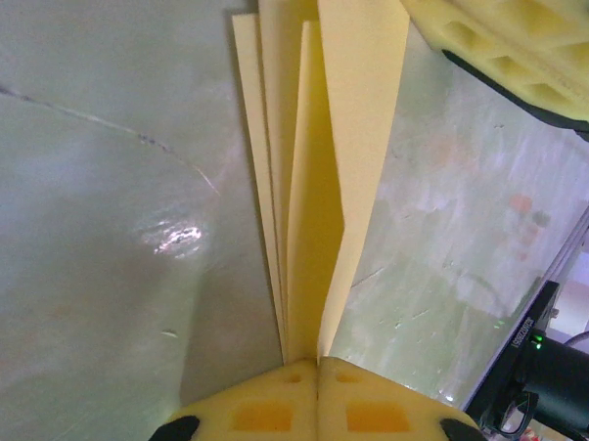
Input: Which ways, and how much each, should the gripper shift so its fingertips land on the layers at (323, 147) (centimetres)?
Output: Right 0.1 centimeters; up 5.3 centimeters; back 0.2 centimeters.
